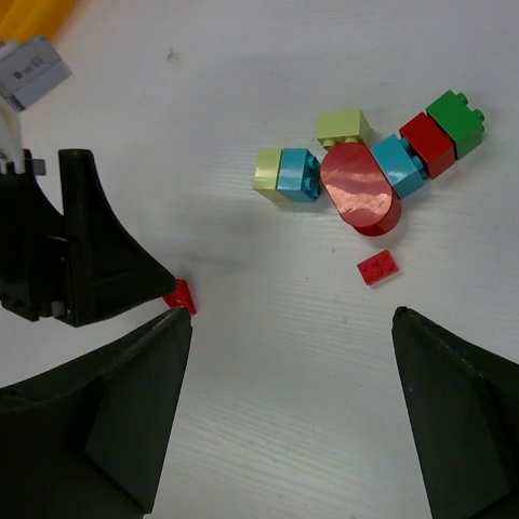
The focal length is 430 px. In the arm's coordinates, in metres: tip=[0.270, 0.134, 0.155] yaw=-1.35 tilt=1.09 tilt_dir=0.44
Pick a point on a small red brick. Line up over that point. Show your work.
Small red brick: at (377, 267)
Where the gripper would land: (384, 327)
Offset right in the image: about -0.001 m
Offset up in the image: about 0.041 m
Image right, in the arm's axes = (cos(yaw), sin(yaw)) = (cos(-1.35), sin(-1.35)) = (0.219, -0.976)
Image up, in the arm's axes = (-sin(yaw), cos(yaw)) = (0.976, 0.219)
Move = offset right * image right + offset up * image up = -0.001 * (0.219, -0.976) + 0.041 * (0.976, 0.219) = (0.040, 0.010) m
Goal = tip + move = (0.270, 0.134) + (0.040, 0.010) = (0.310, 0.144) m
Length of the move = sqrt(0.040^2 + 0.010^2) = 0.041 m
Lined up to begin with (within 0.02 m)? 0.041 >= 0.02, so no
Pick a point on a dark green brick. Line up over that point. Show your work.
Dark green brick: at (460, 121)
Where the gripper would land: (384, 327)
Offset right in the image: about 0.060 m
Offset up in the image: about 0.125 m
Image right, in the arm's axes = (cos(yaw), sin(yaw)) = (cos(-1.35), sin(-1.35)) = (0.219, -0.976)
Image up, in the arm's axes = (-sin(yaw), cos(yaw)) = (0.976, 0.219)
Move = offset right * image right + offset up * image up = 0.060 * (0.219, -0.976) + 0.125 * (0.976, 0.219) = (0.135, -0.031) m
Goal = tip + move = (0.270, 0.134) + (0.135, -0.031) = (0.405, 0.103) m
Length of the move = sqrt(0.135^2 + (-0.031)^2) = 0.139 m
Lined up to begin with (within 0.02 m)? 0.139 >= 0.02, so no
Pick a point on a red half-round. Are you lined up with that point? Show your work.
Red half-round: at (363, 197)
Where the gripper would land: (384, 327)
Offset right in the image: about -0.004 m
Offset up in the image: about 0.084 m
Image right, in the arm's axes = (cos(yaw), sin(yaw)) = (cos(-1.35), sin(-1.35)) = (0.219, -0.976)
Image up, in the arm's axes = (-sin(yaw), cos(yaw)) = (0.976, 0.219)
Move = offset right * image right + offset up * image up = -0.004 * (0.219, -0.976) + 0.084 * (0.976, 0.219) = (0.081, 0.022) m
Goal = tip + move = (0.270, 0.134) + (0.081, 0.022) = (0.351, 0.156) m
Length of the move = sqrt(0.081^2 + 0.022^2) = 0.084 m
Lined up (within 0.02 m)? 0.084 >= 0.02, so no
